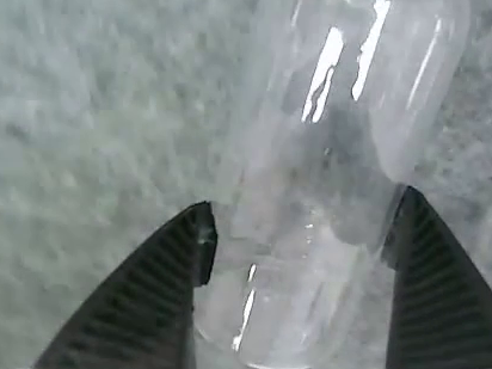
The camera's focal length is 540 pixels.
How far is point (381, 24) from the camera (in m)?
0.116
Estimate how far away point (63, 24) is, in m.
0.130
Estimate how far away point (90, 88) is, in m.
0.136
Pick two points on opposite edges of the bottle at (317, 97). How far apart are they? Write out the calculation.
Physical size ≈ 4.7 cm
Edges: (245, 80), (431, 126)
Apparent size = √((431 − 245)² + (126 − 80)²) = 192 px
